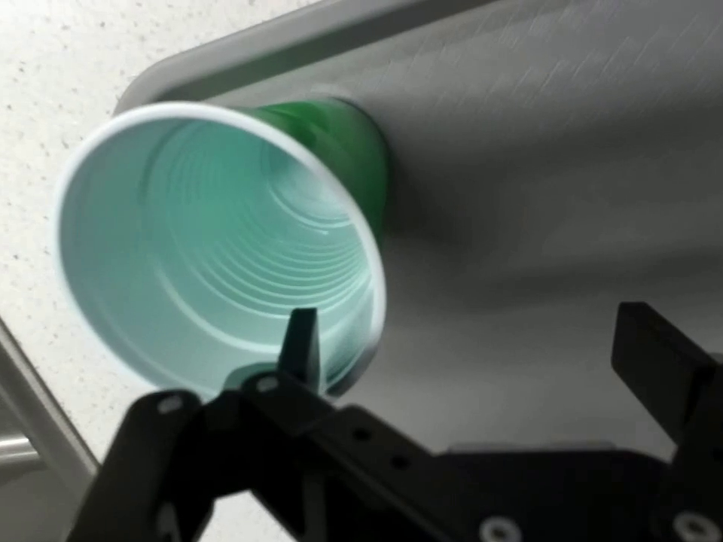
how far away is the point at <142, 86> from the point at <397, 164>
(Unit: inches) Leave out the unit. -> 4.5
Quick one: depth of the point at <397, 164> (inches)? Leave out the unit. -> 9.5
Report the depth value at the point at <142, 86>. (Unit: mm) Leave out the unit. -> 233
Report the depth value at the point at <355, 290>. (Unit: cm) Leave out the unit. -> 18.8
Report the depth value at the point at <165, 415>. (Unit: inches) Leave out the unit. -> 4.1
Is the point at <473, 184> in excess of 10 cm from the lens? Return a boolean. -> True
